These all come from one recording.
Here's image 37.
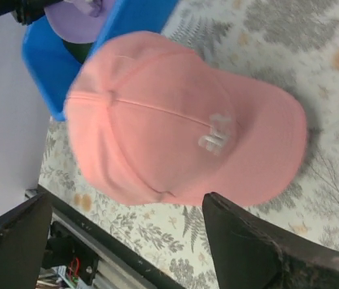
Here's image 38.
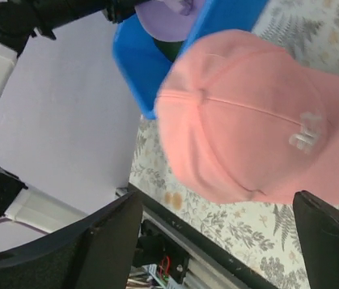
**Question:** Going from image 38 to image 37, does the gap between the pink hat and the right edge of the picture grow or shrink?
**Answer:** Grow

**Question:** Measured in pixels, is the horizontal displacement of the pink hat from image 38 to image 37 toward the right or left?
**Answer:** Left

